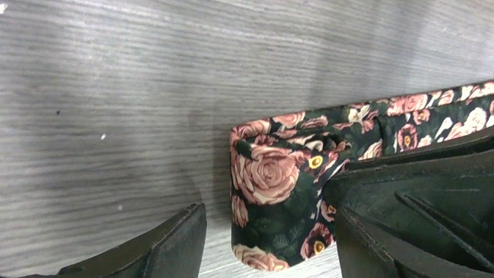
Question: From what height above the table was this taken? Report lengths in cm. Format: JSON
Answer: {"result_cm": 12.7}

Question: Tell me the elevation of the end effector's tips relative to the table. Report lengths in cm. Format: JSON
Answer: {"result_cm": 2.0}

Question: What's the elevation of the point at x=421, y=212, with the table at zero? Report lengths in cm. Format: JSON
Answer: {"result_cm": 6.9}

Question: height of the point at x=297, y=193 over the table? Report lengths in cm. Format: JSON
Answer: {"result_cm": 3.9}

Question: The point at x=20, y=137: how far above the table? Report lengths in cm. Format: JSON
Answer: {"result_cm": 0.0}

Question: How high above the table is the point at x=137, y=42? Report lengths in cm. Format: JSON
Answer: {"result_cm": 0.0}

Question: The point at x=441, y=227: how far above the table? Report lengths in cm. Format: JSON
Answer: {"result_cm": 7.8}

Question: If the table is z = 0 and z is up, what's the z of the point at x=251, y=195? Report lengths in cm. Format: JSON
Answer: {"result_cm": 3.0}

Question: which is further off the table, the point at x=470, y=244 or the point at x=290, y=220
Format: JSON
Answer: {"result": "point at x=470, y=244"}

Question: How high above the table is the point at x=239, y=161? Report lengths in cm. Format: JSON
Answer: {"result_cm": 2.2}

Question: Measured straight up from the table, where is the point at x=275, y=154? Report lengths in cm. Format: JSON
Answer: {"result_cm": 3.3}

